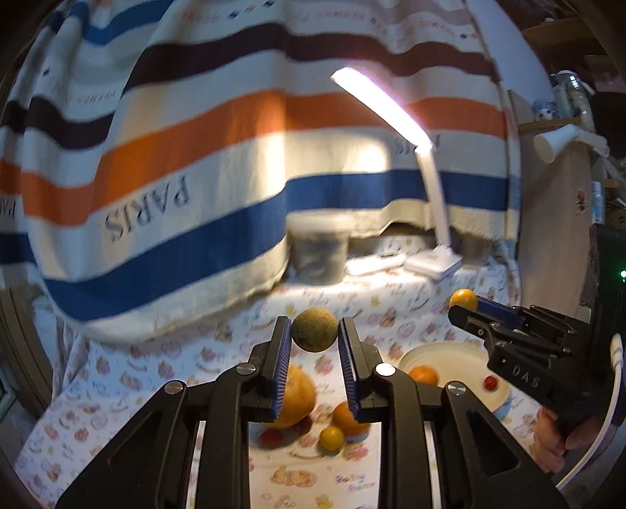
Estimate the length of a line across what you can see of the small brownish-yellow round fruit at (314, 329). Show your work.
Physical size ≈ 2.2 cm
Edge pixels: (314, 307), (314, 352)
Size in the image = 352 - 307 = 45 px
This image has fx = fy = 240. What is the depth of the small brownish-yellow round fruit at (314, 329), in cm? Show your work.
Distance = focal length × physical size / size in the image = 240 × 2.2 / 45 = 11.7 cm
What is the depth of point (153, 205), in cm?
24.5
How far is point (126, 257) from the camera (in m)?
0.237
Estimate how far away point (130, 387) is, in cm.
27.8
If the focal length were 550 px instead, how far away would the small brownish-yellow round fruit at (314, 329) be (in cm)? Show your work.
Distance = focal length × physical size / size in the image = 550 × 2.2 / 45 = 26.9 cm
